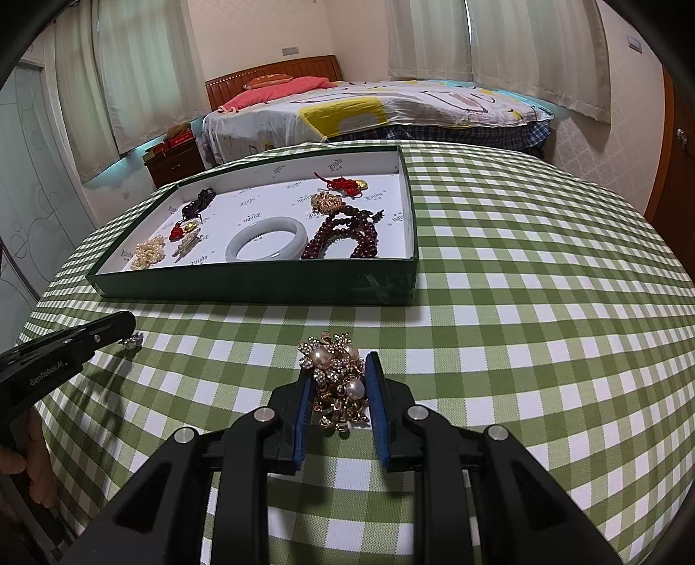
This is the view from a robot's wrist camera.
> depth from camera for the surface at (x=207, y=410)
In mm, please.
124 mm
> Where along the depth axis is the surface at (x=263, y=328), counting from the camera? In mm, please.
158 mm
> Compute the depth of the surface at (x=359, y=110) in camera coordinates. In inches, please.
20.0 in
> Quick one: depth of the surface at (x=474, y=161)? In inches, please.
11.9 in
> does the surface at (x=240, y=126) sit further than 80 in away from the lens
nope
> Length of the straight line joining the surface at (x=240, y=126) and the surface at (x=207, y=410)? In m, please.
1.069 m
